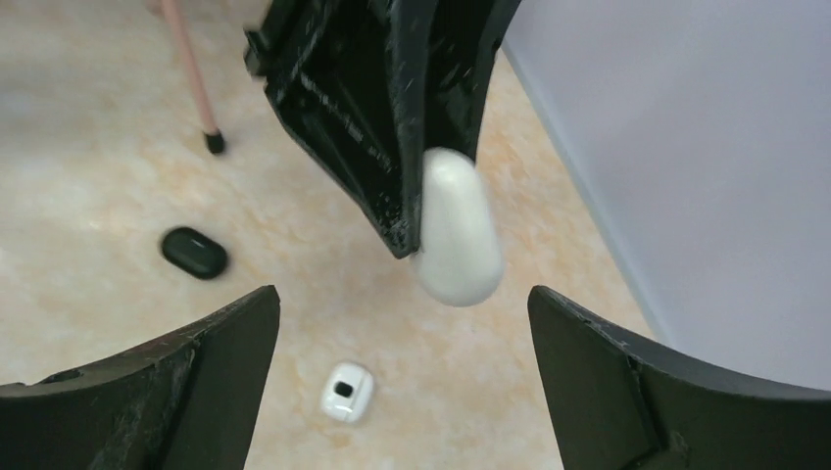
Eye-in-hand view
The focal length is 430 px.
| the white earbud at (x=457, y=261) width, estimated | 0.03 metres |
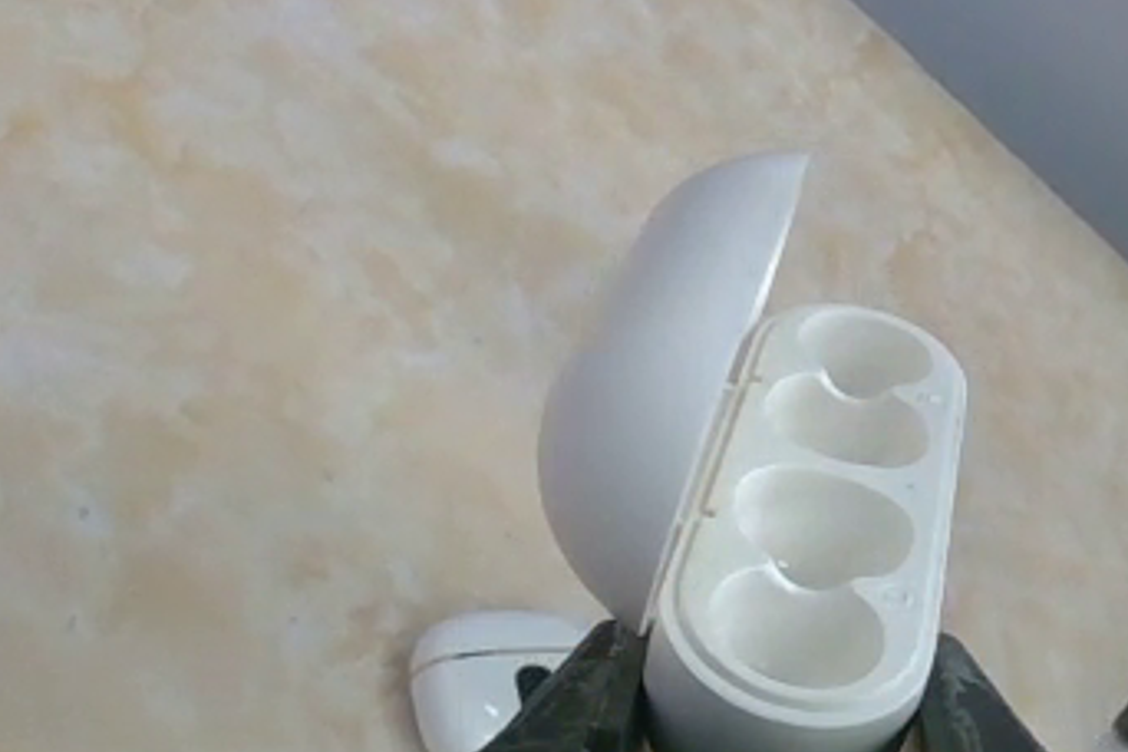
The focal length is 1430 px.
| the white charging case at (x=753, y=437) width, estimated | 0.04 metres |
